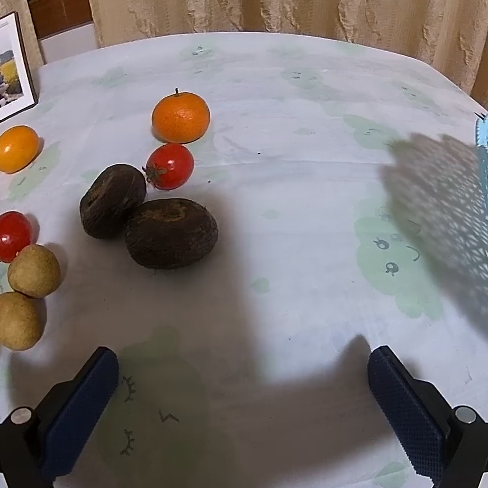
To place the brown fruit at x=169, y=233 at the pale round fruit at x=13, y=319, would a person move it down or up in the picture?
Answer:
down
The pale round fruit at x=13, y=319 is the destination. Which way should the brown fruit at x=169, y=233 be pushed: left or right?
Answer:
left
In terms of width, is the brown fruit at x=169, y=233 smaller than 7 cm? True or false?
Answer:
true
